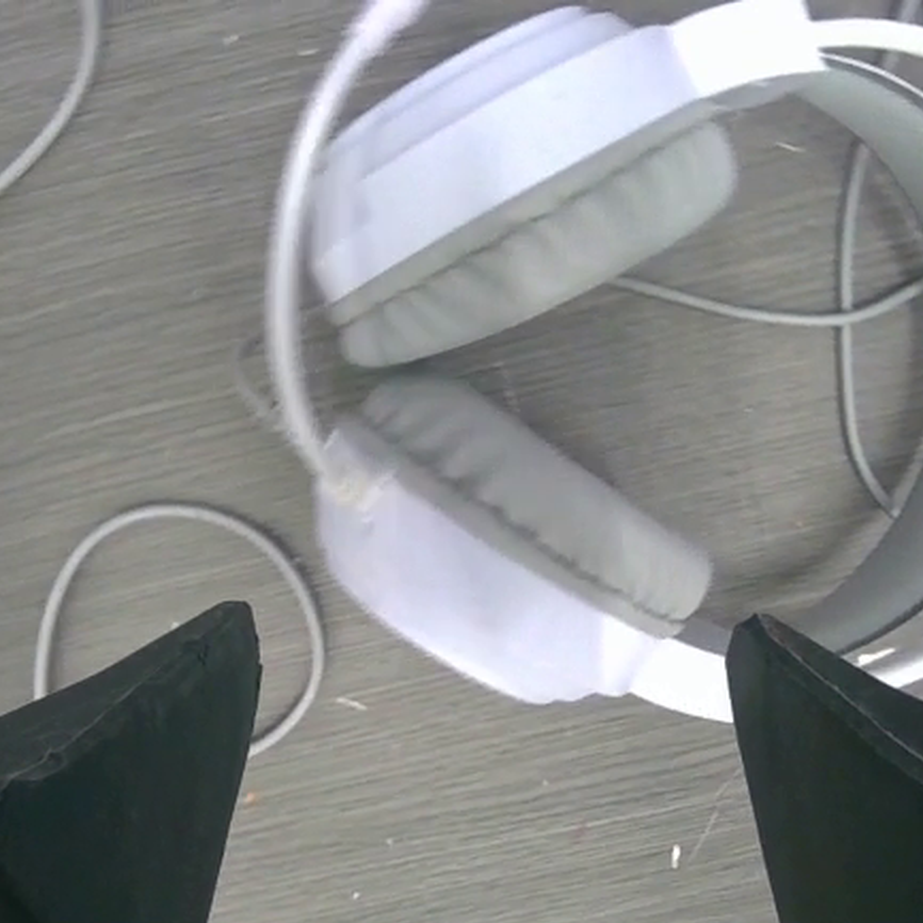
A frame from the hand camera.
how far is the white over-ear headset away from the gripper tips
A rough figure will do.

4 in.

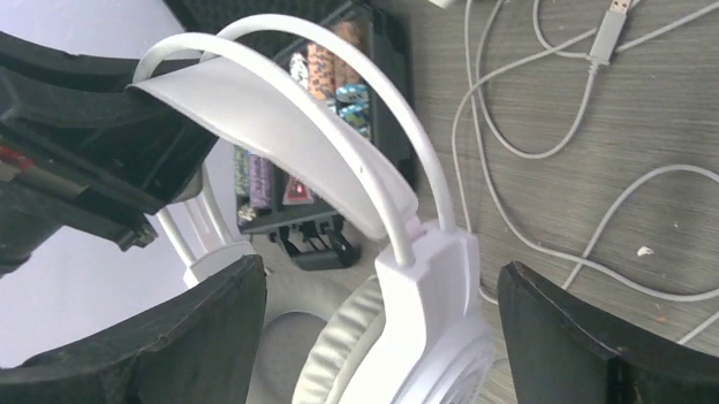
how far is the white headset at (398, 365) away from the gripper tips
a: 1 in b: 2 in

b

